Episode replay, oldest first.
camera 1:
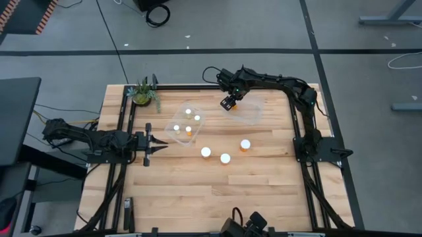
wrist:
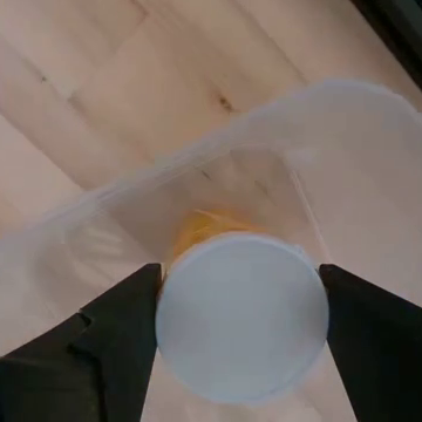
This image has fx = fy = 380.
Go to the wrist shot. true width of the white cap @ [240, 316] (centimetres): 4
